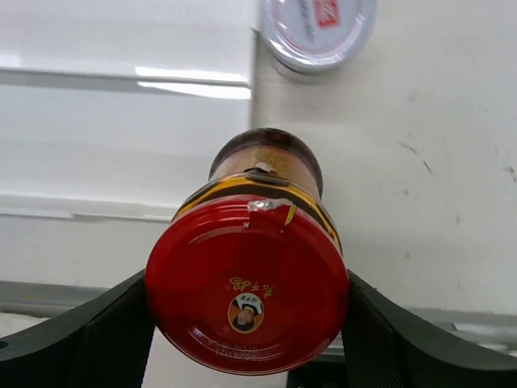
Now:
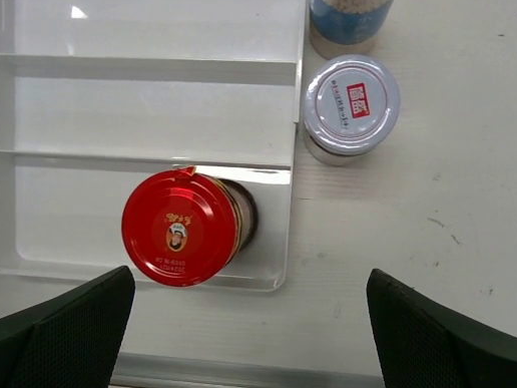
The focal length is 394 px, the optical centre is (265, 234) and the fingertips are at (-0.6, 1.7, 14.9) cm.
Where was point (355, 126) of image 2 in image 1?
[322, 38]
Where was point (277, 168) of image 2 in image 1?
[235, 85]
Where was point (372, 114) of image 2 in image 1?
[342, 24]
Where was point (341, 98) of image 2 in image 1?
[306, 2]
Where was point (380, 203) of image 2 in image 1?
[349, 126]
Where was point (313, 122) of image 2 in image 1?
[272, 33]
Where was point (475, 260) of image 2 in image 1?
[445, 188]
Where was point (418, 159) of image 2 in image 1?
[393, 76]
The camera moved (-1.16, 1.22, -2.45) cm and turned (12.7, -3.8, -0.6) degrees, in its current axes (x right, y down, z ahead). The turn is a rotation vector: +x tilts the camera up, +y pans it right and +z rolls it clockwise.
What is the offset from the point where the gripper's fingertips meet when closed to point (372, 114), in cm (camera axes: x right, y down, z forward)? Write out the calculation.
Same point in image 1: (342, 24)
Lens distortion: small, but the shift is too small to rely on once the turn is undone
Depth by eye ~ 24.3 cm
Right of the camera = (x - centre x) * depth / focal length = (372 - 265) * 24.3 / 394 = 6.6 cm
Down from the camera = (y - centre y) * depth / focal length = (114 - 234) * 24.3 / 394 = -7.4 cm
Offset = (right, down, depth) - fingertips = (6.6, -7.4, 24.3) - (-0.6, 1.7, 14.9) = (7.2, -9.1, 9.4) cm
Between the fingers? no
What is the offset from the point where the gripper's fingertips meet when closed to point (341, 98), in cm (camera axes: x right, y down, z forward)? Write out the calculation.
Same point in image 1: (306, 2)
Lens distortion: small
Corrected for the turn = (306, 2) rotated by (-12.7, 3.8, 0.6) degrees = (329, 107)
Parallax in x = 329 - 341 = -12 px
Pixels from centre = 329 - 265 = 64 px
Depth = (focal length * move right - pixels from centre * move ahead) / parallax = (394 * (-1.16) - 64 * (-2.45)) / (-12) = (-457.04 - (-156.8)) / (-12) = -300.24 / (-12) = 25.0 cm
Right of the camera = (x - centre x) * depth / focal length = (341 - 265) * 25.0 / 394 = 4.8 cm
Down from the camera = (y - centre y) * depth / focal length = (98 - 234) * 25.0 / 394 = -8.6 cm
Offset = (right, down, depth) - fingertips = (4.8, -8.6, 25.0) - (-0.6, 1.7, 14.9) = (5.4, -10.3, 10.1) cm
Between the fingers? no
